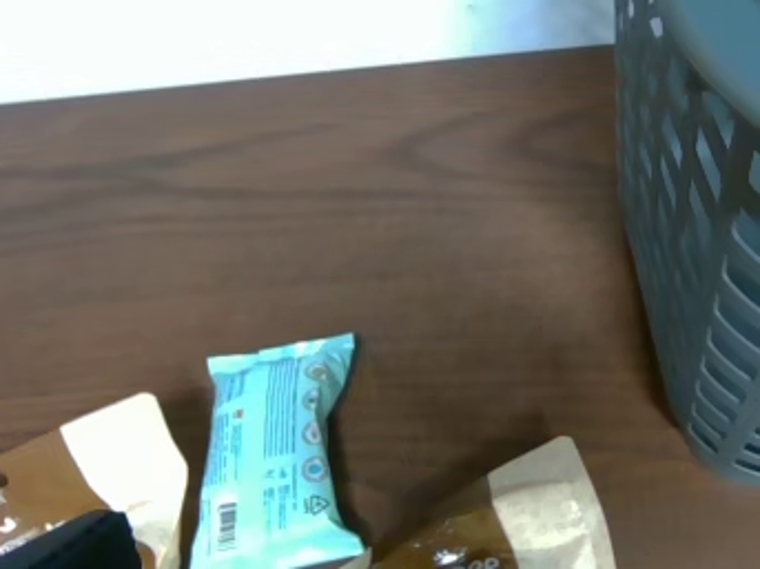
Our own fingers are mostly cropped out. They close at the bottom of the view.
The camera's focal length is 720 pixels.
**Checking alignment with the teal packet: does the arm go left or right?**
Left

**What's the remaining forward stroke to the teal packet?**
0.189 metres

